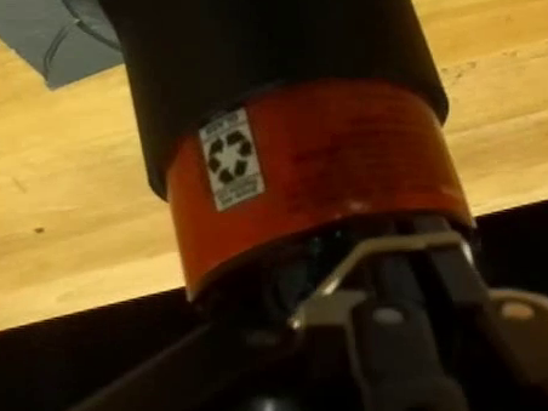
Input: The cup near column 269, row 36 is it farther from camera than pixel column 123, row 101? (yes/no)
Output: No.
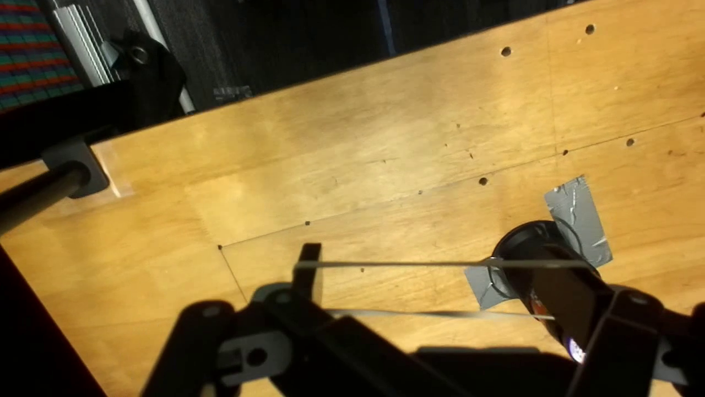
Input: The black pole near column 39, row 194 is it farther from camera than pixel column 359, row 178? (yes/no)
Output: No.
